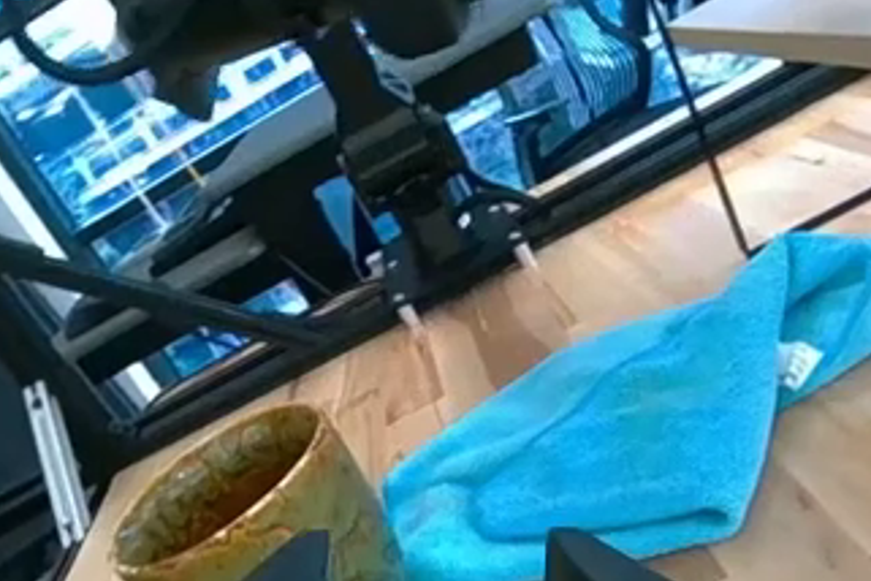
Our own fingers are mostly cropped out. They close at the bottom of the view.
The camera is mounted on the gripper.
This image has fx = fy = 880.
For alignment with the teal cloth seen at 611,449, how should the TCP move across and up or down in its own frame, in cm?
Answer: To center the teal cloth seen at 611,449 on the tool axis, the gripper moves 10.2 cm to the right and 10.2 cm down.
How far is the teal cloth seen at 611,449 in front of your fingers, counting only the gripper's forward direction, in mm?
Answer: Around 277 mm to go.
